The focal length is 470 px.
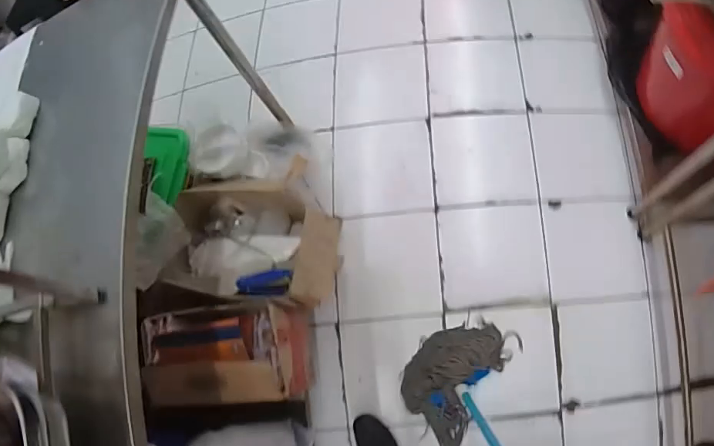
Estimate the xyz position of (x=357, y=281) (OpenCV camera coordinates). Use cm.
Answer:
(0.2, 16.8, 135.6)

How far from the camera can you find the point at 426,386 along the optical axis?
1.210 meters

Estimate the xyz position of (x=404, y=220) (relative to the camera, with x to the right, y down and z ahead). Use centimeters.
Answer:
(13.9, -0.5, 137.8)

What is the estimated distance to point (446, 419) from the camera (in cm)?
118.9

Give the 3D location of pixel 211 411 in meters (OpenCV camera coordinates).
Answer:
(-0.354, 0.406, 0.993)

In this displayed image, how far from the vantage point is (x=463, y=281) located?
1.302 meters

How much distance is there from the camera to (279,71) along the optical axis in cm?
159.1

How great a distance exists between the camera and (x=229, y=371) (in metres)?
0.949

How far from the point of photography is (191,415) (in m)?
1.002

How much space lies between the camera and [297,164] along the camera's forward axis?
119.2 cm

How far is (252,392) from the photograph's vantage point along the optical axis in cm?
93.7

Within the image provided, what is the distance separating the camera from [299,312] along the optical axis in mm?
1127
